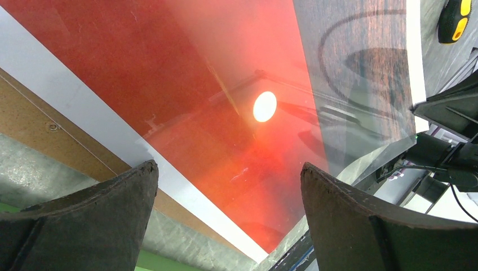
How far is the black-and-yellow tool handle at (454, 20) from my fingertips, in cm? Return JSON.
=> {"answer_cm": 37.3}
